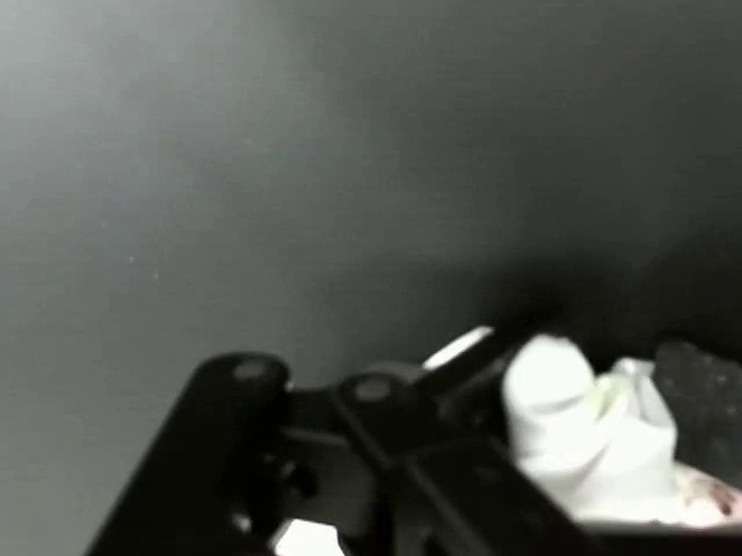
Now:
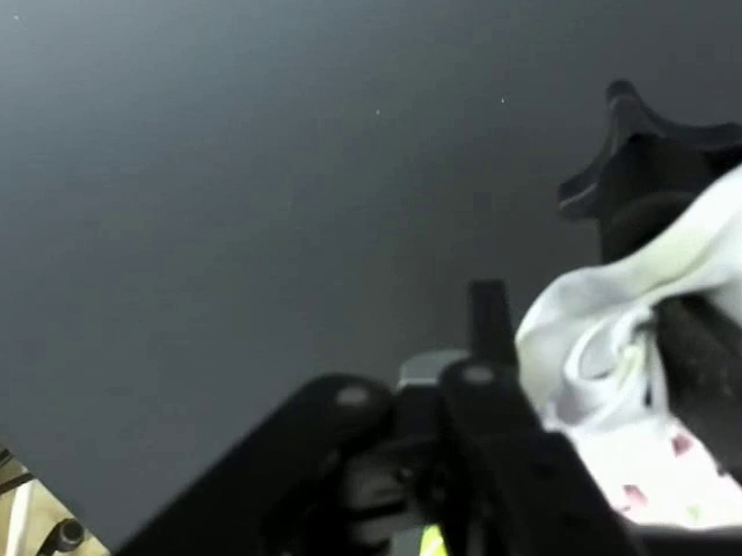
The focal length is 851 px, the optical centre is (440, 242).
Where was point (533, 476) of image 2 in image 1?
on the gripper
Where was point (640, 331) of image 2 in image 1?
moved
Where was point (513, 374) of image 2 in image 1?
on the gripper
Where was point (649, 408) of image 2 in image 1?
moved
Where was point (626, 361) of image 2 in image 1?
moved
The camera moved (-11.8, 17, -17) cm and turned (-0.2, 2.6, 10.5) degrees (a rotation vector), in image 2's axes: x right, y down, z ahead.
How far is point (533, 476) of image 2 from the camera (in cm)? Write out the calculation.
In image 1: it moves with the camera, so can't triangulate
Estimated depth ~ 9.5 cm
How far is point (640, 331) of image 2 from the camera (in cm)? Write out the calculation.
In image 1: it moved, so can't triangulate
Estimated depth ~ 16.2 cm
